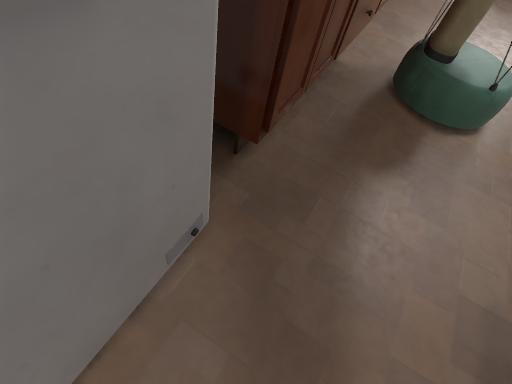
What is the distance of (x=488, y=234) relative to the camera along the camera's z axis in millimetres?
1090

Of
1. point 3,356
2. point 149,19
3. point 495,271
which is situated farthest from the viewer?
point 495,271

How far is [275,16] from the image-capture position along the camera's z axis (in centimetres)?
70.1

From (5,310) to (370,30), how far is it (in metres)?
2.294

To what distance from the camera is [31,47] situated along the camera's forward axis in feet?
0.759

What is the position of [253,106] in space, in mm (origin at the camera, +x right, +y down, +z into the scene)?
(-8, -269, 923)

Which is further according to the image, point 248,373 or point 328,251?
point 328,251

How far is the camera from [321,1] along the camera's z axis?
82.8 centimetres

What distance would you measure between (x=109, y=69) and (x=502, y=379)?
115.2 cm

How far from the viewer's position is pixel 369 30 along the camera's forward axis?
196.8 centimetres

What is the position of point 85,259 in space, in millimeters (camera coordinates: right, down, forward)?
(-254, 101, 437)

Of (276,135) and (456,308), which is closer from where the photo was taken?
(456,308)

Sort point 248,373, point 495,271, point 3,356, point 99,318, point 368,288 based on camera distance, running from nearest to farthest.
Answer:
point 3,356
point 99,318
point 248,373
point 368,288
point 495,271

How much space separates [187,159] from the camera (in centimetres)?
56.1

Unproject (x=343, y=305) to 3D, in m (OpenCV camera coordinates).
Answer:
(0.254, 0.329, 0.851)

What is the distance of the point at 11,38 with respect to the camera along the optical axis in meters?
0.217

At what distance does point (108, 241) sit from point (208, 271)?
422mm

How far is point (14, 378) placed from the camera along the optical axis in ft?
1.421

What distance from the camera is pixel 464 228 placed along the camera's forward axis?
109.0cm

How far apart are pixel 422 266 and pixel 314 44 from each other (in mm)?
816

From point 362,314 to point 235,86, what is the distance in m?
0.775

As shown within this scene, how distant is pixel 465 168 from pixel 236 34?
1.141 m

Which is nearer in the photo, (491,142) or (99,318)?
(99,318)
